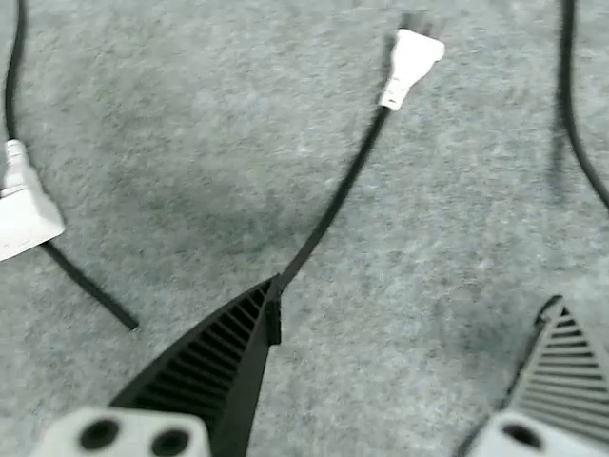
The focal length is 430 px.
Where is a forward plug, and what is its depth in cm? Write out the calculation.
Location: (412, 58)
Opposite edges: (398, 109), (423, 35)
Size in pixels = √((423 - 398)² + (109 - 35)²) = 78 px
Real size ≈ 3.7 cm
Distance from the camera = focal length · real size / size in pixels = 430 · 3.7 / 78 = 20.4 cm
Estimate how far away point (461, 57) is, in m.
0.220
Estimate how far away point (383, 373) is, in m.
0.201
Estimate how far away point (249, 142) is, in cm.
23.4
